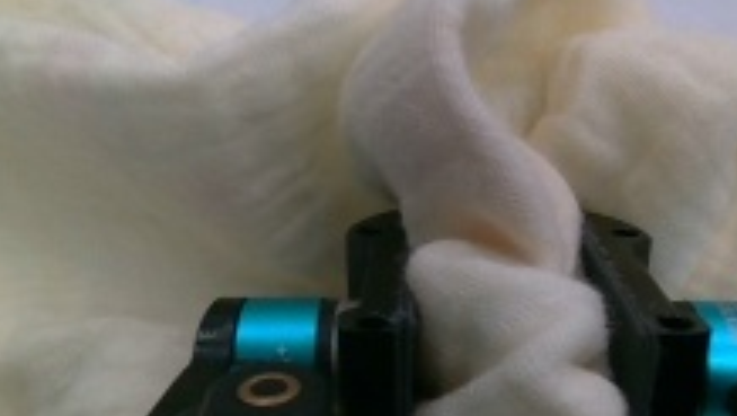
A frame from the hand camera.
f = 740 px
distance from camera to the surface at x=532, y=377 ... 3.1 in.
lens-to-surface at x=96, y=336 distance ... 3.8 in.
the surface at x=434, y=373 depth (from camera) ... 3.4 in.
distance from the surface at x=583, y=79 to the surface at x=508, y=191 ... 1.0 in.
